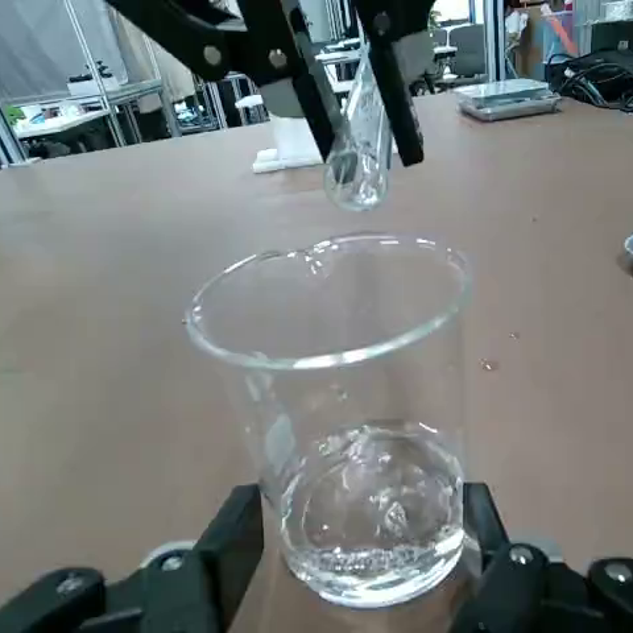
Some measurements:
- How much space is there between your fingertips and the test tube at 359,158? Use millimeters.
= 129
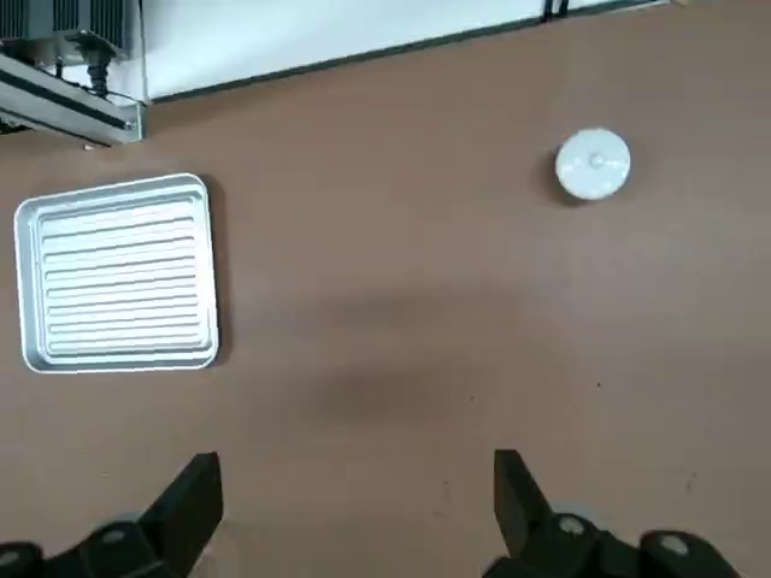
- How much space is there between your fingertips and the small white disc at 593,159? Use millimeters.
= 288
